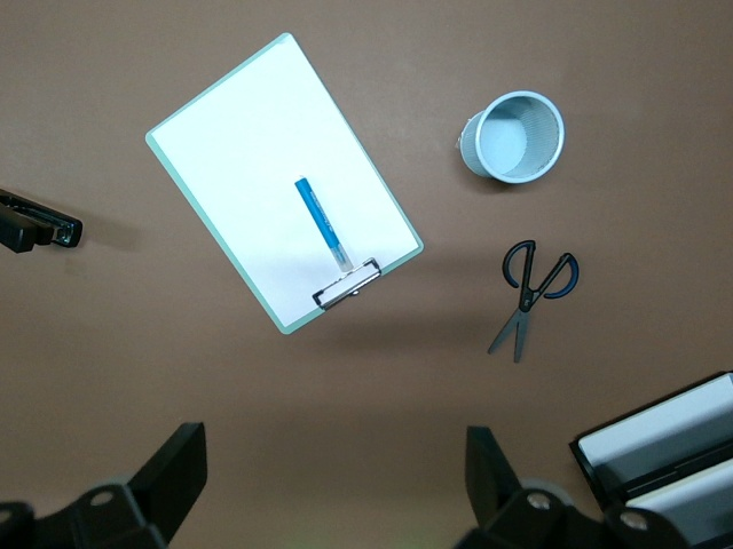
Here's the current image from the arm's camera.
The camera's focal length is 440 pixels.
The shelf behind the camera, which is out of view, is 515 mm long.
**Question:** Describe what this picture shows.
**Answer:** A brown tabletop seen from above holds a clipboard with paper and a blue pen on it, a white mesh cup, dark-handled scissors and a partly visible black object with pale panels, with black gripper parts at the bottom edge.

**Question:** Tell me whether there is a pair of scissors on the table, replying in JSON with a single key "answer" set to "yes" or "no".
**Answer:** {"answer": "yes"}

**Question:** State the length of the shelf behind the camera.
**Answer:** 515 mm

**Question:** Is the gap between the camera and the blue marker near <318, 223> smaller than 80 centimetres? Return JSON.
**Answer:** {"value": true}

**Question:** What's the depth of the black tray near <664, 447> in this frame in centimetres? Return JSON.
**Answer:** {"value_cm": 58.3}

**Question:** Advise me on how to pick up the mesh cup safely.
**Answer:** Grip it gently by its rim or sides so the mesh doesn't bend.

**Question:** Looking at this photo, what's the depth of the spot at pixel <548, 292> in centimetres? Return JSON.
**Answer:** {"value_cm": 57.1}

